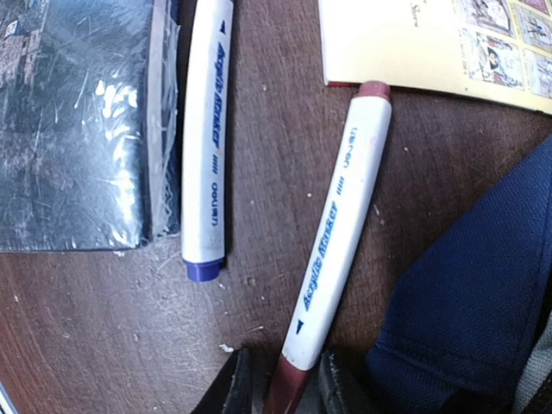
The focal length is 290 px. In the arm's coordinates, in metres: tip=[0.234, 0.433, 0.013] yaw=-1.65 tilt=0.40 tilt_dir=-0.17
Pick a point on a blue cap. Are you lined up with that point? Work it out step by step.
Blue cap: at (203, 272)
Going straight down, the gripper lands at: (284, 361)
Offset right in the image: about -0.024 m
Offset up in the image: about 0.035 m
Image right, in the arm's axes = (cos(yaw), sin(yaw)) = (cos(-1.65), sin(-1.65)) = (-0.079, -0.997)
Image up, in the arm's axes = (-sin(yaw), cos(yaw)) = (0.997, -0.079)
Move = offset right * image right + offset up * image up = -0.024 * (-0.079, -0.997) + 0.035 * (0.997, -0.079) = (0.037, 0.021) m
Goal = tip + move = (0.234, 0.433) + (0.037, 0.021) = (0.271, 0.454) m
Length of the move = sqrt(0.037^2 + 0.021^2) = 0.043 m
Lined up (within 0.02 m)? 0.043 >= 0.02, so no
